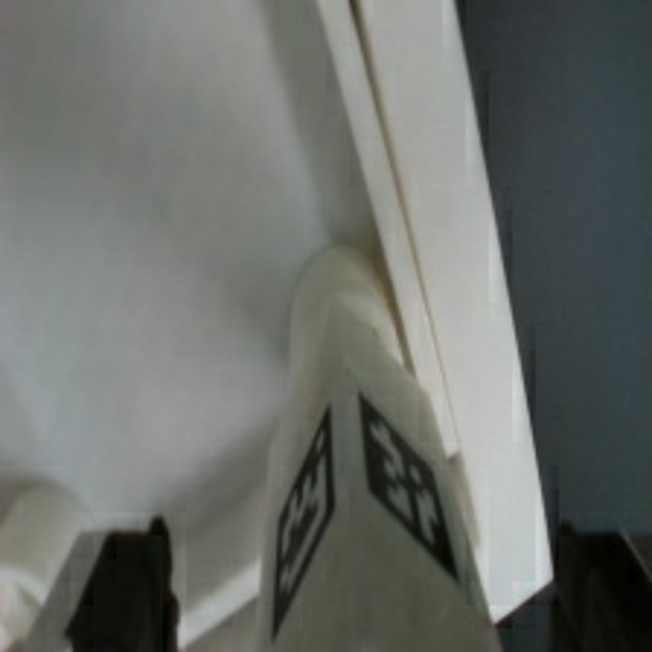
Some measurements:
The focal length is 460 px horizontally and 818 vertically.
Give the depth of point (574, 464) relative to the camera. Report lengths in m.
0.176
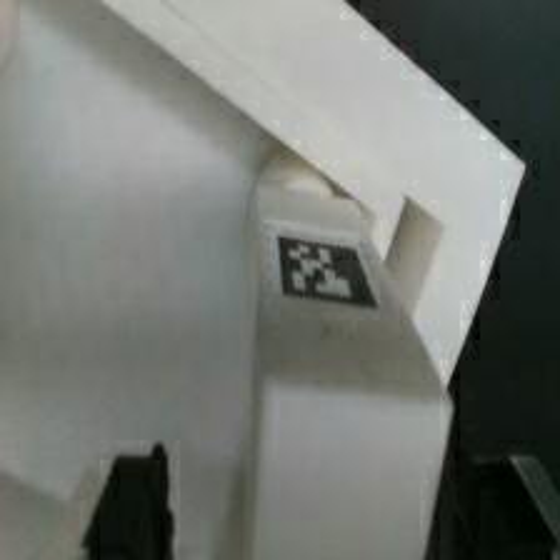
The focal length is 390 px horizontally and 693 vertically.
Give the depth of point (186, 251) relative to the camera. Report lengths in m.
0.152
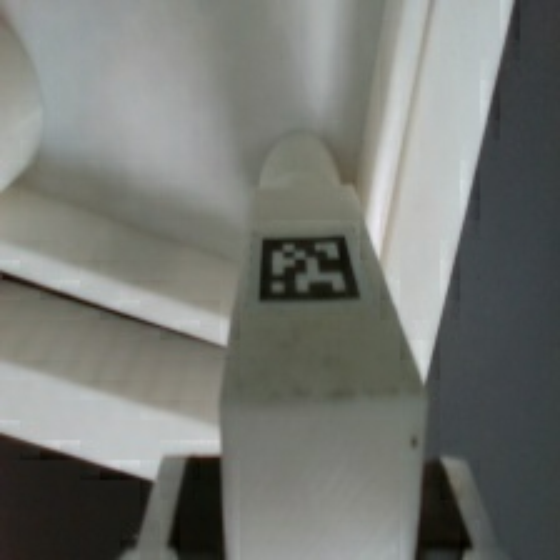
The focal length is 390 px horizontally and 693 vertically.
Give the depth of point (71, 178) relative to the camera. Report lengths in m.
0.153
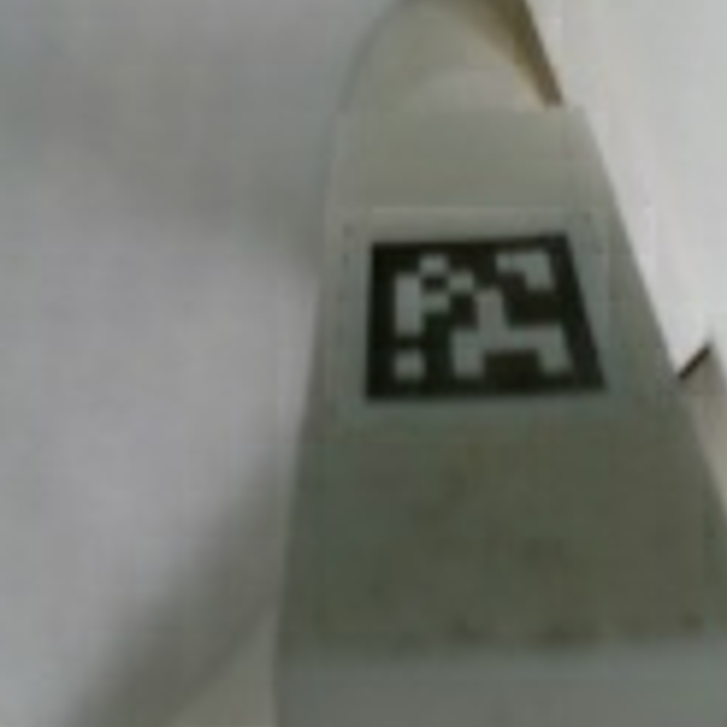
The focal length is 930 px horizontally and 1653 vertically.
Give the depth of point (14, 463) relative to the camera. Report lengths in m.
0.163
